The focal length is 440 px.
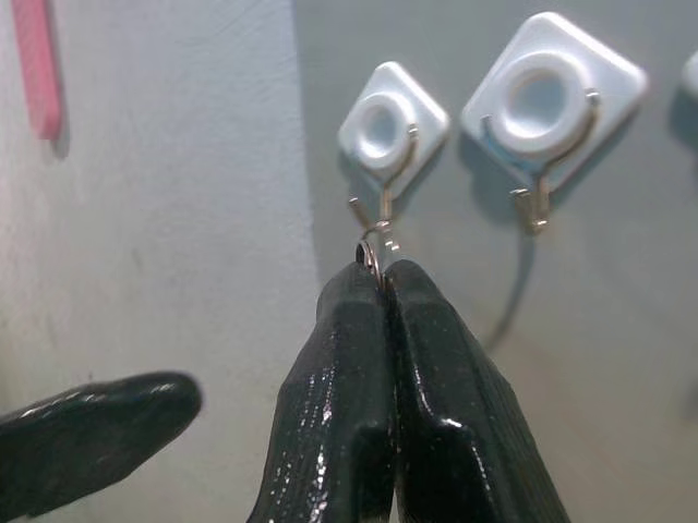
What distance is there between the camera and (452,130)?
0.145 m

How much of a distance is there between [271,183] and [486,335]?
0.432 feet

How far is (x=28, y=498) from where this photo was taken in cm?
12.8

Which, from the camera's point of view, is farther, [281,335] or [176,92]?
[176,92]

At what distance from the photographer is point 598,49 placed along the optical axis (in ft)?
0.366

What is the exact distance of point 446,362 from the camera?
64 millimetres

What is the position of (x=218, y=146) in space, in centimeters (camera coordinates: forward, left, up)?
(25.5, 7.6, 6.3)

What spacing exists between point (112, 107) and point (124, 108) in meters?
0.023

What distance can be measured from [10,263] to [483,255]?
0.910 meters

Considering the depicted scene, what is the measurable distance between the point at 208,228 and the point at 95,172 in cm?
22.2

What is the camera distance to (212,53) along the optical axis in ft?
0.815

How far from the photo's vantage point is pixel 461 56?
0.139 meters

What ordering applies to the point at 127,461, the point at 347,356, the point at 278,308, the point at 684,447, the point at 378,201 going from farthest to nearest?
1. the point at 278,308
2. the point at 378,201
3. the point at 127,461
4. the point at 684,447
5. the point at 347,356

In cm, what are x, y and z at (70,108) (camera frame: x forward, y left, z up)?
(43.8, 27.9, 14.7)

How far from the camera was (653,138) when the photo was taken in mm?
107

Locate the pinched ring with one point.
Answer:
(369,255)

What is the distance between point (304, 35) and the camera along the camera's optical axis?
191 mm

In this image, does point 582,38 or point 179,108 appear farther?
point 179,108
